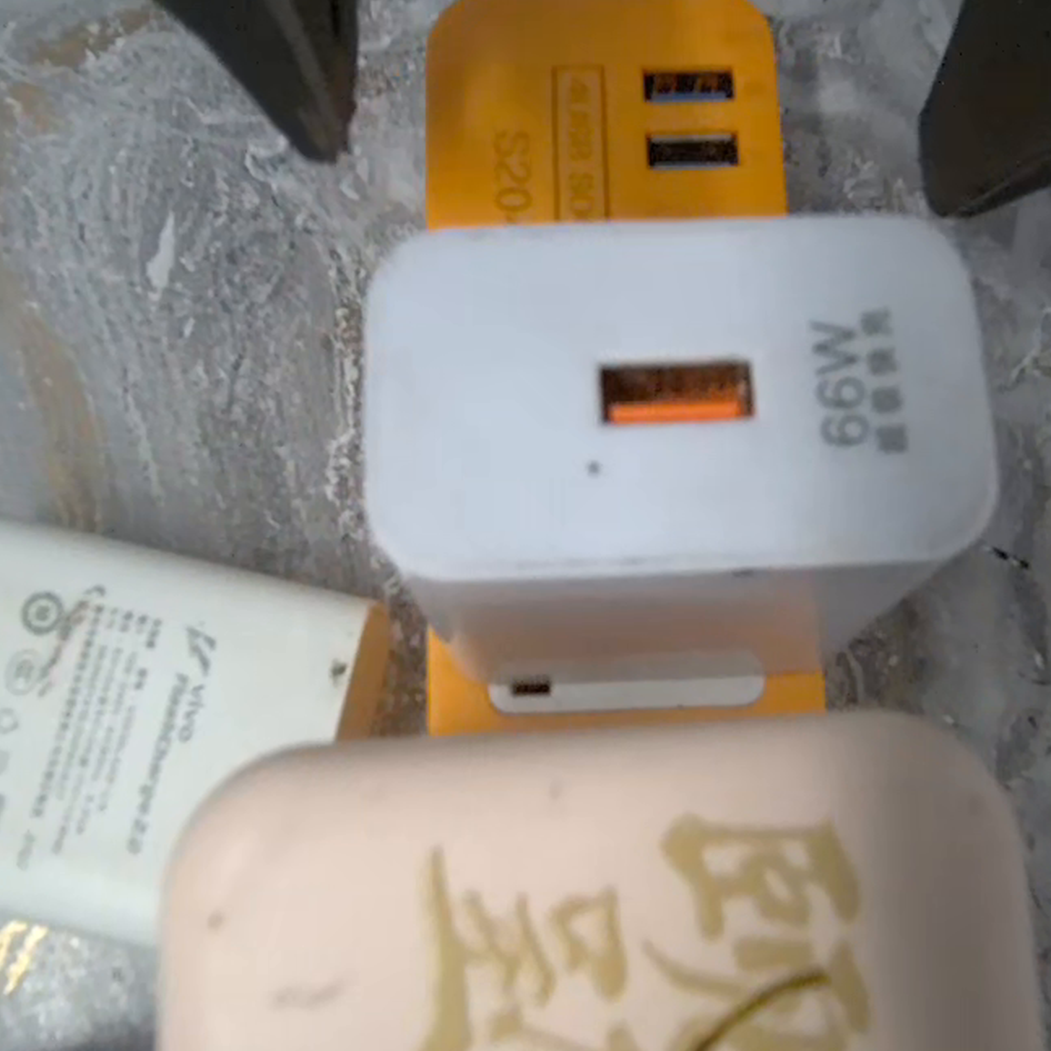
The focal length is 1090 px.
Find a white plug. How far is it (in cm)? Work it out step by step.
Position in the image: (678, 431)
Opposite edges: (365, 470), (995, 455)
Apparent size = √((995 - 365)² + (470 - 455)²) = 630 px
Physical size ≈ 4.7 cm
Depth = focal length · physical size / apparent size = 1090 · 4.7 / 630 = 8.1 cm
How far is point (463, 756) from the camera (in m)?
0.071
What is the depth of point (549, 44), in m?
0.158
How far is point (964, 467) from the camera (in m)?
0.083
